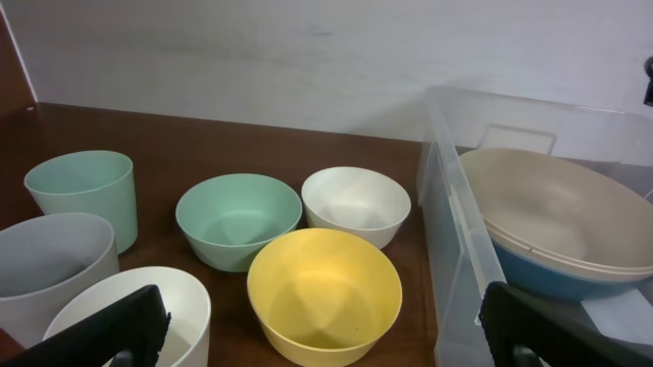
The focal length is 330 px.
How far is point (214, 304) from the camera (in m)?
0.28
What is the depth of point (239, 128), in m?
0.59
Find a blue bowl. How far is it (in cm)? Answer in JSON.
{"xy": [543, 280], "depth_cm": 28.4}
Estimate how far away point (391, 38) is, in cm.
53.5
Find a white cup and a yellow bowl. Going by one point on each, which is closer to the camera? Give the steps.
White cup: at (57, 248), depth ≈ 23.9 cm
Yellow bowl: at (322, 278), depth ≈ 30.7 cm
Depths: 23.9 < 30.7
Answer: white cup
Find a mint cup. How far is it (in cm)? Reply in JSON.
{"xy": [80, 182], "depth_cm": 31.2}
